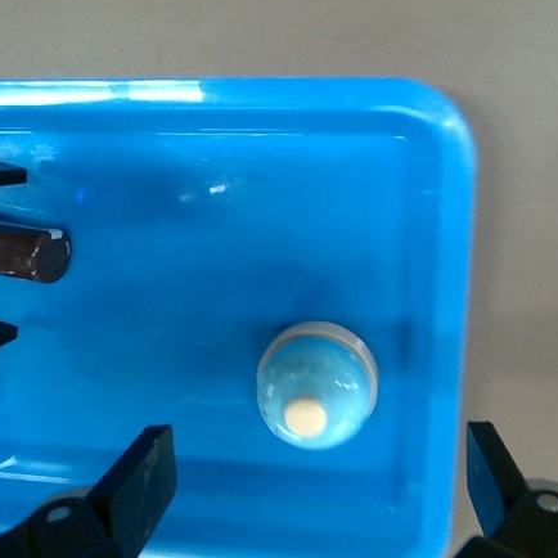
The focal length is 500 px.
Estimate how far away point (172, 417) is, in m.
0.291
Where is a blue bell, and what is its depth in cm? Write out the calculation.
Position in the image: (316, 386)
Endpoints: (317, 322), (317, 449)
Size in the image = 449 − 322 = 127 px
Actual size ≈ 6.2 cm
Distance = focal length × actual size ÷ size in the image = 500 × 6.2 ÷ 127 = 24.4 cm
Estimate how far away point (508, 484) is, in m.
0.115
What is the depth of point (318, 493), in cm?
29.2
